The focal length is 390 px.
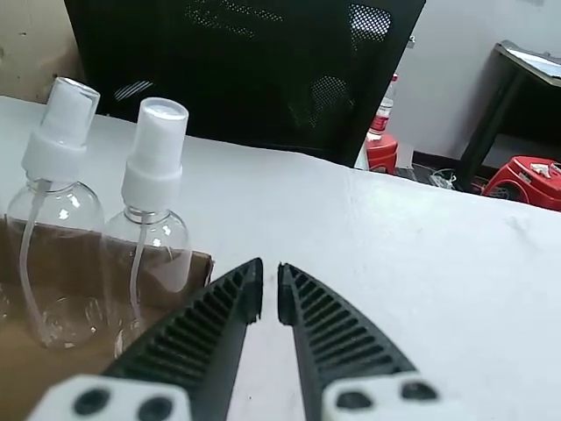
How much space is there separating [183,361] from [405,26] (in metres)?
0.586

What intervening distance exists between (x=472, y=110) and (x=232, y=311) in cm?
218.0

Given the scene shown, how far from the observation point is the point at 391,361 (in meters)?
0.087

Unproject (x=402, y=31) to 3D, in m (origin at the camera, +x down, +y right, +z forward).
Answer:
(-0.256, 0.164, 0.565)

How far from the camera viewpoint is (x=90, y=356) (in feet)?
0.824

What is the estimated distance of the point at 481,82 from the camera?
1.918m

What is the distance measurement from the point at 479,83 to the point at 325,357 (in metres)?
2.149

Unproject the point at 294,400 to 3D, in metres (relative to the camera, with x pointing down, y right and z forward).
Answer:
(0.121, 0.005, 0.254)

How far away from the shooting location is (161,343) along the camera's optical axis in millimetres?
95

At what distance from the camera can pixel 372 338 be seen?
0.095m

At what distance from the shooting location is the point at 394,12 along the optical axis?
55.5 centimetres

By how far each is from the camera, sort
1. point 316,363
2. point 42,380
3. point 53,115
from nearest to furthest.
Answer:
point 316,363
point 53,115
point 42,380

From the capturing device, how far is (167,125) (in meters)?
0.154

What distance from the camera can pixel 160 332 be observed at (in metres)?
0.097

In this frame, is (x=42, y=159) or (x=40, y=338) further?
(x=40, y=338)

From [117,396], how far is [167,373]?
14 millimetres

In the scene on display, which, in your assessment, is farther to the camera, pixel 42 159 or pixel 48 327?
pixel 48 327

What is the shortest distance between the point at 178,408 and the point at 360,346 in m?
0.043

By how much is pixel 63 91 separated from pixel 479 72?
2091 millimetres

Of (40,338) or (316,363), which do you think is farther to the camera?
(40,338)

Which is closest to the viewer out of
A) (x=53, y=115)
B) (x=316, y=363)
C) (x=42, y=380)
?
(x=316, y=363)

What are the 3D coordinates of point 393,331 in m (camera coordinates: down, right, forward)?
(0.093, 0.081, 0.305)

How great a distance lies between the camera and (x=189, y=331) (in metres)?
0.100
